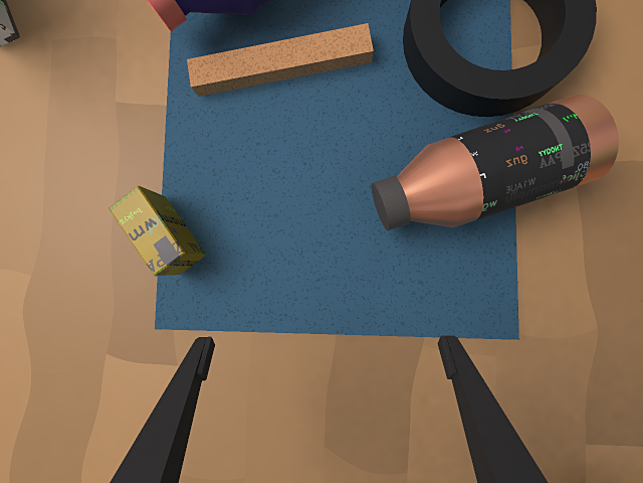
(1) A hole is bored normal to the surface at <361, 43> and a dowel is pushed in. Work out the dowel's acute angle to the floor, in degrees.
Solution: 90°
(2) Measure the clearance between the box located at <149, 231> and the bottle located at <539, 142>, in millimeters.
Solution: 118 mm
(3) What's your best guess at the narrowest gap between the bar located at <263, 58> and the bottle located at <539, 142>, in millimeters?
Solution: 77 mm
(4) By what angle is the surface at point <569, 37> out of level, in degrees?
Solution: 0°
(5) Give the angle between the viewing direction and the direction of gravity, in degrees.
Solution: 5°
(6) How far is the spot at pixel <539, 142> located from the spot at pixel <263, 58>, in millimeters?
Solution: 176 mm
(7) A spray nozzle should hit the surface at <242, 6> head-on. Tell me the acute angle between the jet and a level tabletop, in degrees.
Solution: 13°
